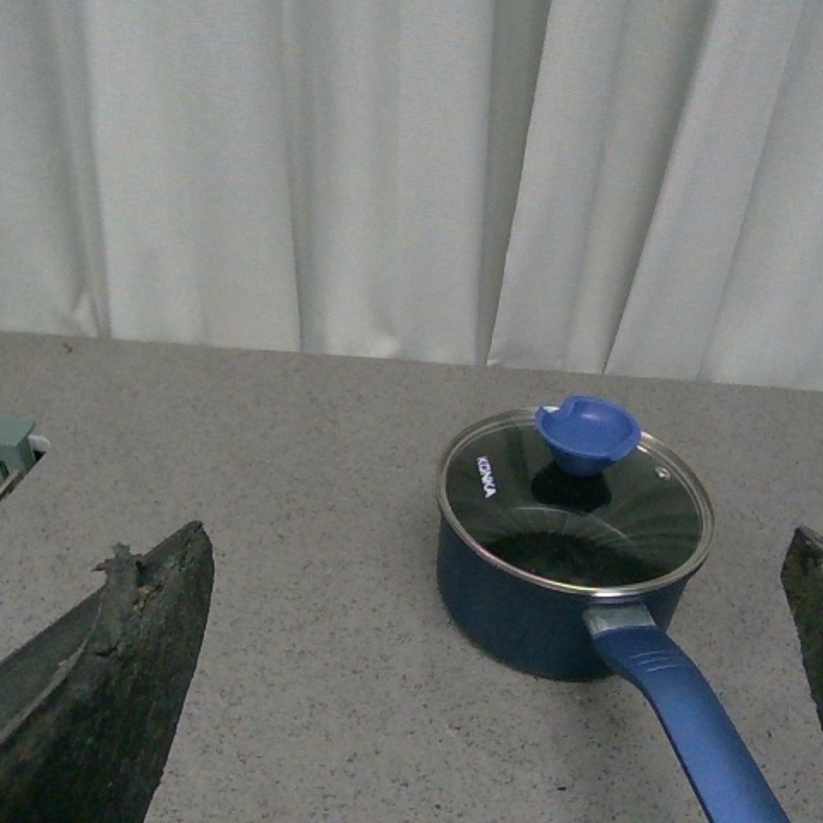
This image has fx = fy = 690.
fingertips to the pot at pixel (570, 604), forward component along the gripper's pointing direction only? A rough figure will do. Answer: 18 cm
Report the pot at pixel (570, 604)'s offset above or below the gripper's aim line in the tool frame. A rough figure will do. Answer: down: 19 cm
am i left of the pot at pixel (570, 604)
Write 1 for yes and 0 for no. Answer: 1
